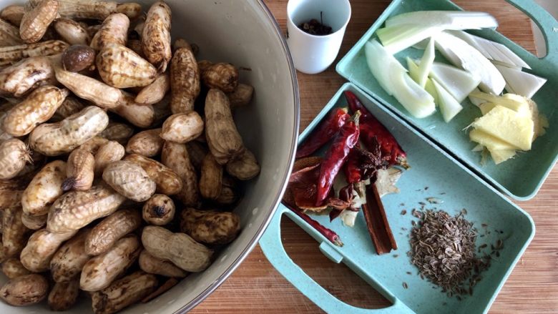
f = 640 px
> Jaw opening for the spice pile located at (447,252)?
0.06 metres
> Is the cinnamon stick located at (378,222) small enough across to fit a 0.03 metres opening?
yes
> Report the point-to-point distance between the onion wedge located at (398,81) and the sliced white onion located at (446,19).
0.05 metres
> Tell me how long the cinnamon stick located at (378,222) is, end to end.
0.04 metres
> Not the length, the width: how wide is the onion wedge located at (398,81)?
0.02 metres
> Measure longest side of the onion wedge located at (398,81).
0.06 metres
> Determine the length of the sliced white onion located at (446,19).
0.07 metres
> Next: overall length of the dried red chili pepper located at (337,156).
0.06 metres
